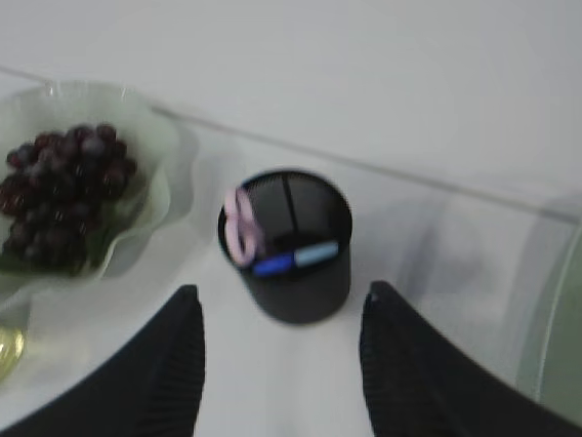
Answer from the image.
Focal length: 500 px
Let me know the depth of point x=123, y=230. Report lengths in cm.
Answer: 43.4 cm.
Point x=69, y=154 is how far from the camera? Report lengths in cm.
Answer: 39.6 cm.
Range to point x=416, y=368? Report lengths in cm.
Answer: 8.3 cm.
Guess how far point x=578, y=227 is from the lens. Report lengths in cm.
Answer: 39.0 cm.
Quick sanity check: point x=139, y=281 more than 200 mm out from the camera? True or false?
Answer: True.
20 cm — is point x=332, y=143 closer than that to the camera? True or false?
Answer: False.
